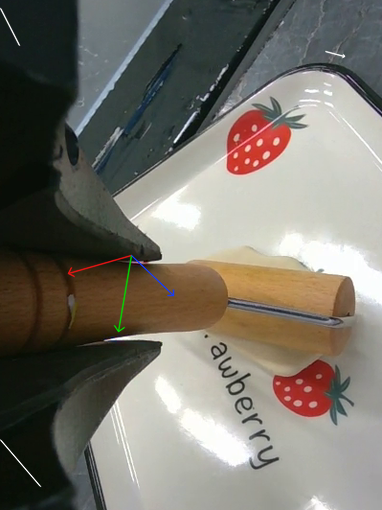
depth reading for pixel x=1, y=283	92 millimetres
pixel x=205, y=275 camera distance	164 millimetres
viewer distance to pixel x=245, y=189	299 millimetres
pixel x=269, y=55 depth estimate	352 millimetres
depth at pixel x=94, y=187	90 millimetres
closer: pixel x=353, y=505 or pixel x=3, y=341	pixel x=3, y=341
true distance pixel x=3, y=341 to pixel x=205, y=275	87 millimetres
